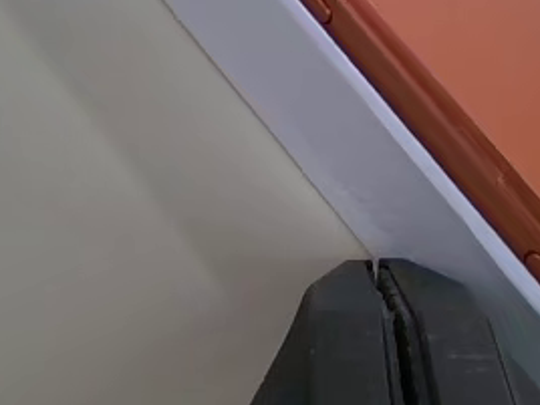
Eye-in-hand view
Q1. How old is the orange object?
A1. Can't tell from the photo

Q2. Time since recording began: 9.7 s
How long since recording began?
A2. It has been 9.7 s since recording began.

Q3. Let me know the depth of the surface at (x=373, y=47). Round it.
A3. 10 cm

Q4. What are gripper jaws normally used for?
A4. Grasping and holding objects

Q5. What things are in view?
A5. Dark gripper jaws, a white strip, an orange object, a pale surface

